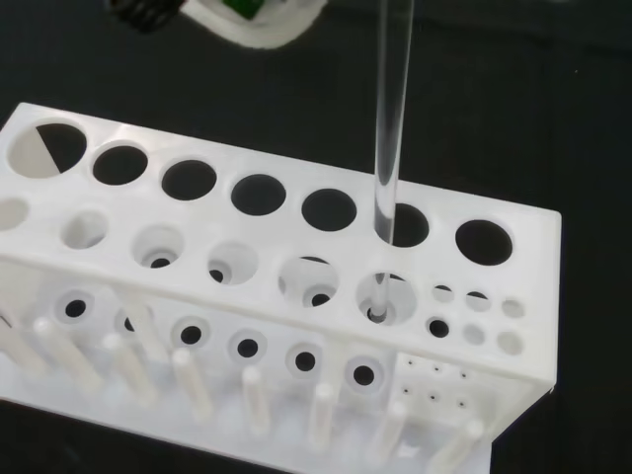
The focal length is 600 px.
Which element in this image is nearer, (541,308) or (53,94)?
(541,308)

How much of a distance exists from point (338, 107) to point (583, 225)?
15.9 cm

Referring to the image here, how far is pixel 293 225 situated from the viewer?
8.93 inches

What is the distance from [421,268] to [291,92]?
201 mm

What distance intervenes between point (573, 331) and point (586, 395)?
32 mm

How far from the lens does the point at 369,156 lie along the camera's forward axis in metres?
0.357

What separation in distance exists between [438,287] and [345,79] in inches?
8.33

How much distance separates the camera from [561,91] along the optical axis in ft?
1.281

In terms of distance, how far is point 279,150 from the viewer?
0.357 meters

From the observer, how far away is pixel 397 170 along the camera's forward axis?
0.202m

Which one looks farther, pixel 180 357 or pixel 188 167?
pixel 188 167

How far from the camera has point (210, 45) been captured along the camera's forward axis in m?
0.401

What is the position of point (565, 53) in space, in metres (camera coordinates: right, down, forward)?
(0.165, -0.124, 0.409)

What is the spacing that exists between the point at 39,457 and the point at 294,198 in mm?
160

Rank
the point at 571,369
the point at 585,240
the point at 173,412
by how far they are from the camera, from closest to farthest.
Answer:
the point at 173,412, the point at 571,369, the point at 585,240

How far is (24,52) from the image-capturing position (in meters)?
0.391

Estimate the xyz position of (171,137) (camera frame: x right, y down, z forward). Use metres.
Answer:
(-0.060, -0.041, 0.248)

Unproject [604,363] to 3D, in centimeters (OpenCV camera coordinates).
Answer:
(13.8, 6.1, 29.4)

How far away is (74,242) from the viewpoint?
22.9cm

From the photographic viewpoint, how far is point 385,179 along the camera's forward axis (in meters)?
0.204

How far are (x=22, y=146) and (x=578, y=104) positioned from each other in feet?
1.046

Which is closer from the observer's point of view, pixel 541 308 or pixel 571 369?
pixel 541 308

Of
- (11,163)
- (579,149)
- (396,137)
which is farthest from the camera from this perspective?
(579,149)
